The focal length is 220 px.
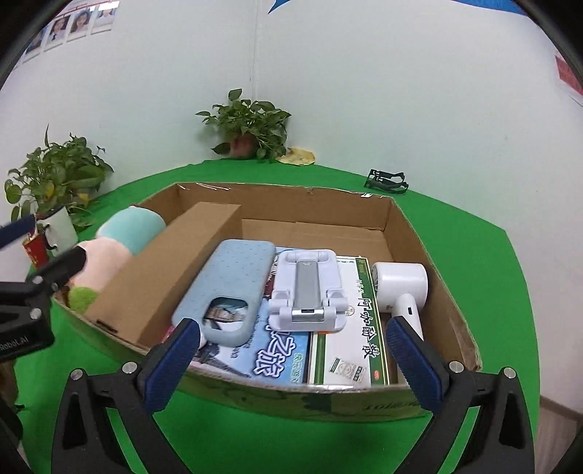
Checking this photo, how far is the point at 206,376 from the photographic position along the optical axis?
4.52 inches

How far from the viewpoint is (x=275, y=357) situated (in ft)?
0.548

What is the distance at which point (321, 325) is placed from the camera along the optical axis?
0.181m

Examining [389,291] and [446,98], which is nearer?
[389,291]

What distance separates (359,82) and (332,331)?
99.0 centimetres

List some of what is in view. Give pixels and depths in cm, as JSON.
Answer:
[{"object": "cardboard divider", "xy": [171, 270], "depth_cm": 21.4}, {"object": "cardboard box", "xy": [372, 397], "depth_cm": 10.8}, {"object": "blue phone case", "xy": [233, 284], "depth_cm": 22.3}, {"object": "white phone stand", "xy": [308, 292], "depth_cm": 20.4}, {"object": "flat green-edged box", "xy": [346, 350], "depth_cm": 16.9}, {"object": "white hair dryer", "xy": [403, 288], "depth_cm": 21.0}]

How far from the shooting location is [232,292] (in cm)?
21.3

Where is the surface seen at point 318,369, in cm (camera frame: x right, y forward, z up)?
(2.0, 15.8, -9.0)

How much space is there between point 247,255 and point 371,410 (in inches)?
8.23

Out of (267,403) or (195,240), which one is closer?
(267,403)

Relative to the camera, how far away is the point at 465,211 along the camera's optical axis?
65.9 centimetres

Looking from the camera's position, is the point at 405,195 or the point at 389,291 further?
the point at 405,195

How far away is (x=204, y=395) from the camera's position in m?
0.146

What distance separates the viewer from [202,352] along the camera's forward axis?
164 millimetres

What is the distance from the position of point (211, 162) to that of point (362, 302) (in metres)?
1.144

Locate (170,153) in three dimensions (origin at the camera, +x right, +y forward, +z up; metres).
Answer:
(-0.633, 0.953, 0.514)

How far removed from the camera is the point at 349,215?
42.3cm

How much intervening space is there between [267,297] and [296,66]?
118.4 centimetres
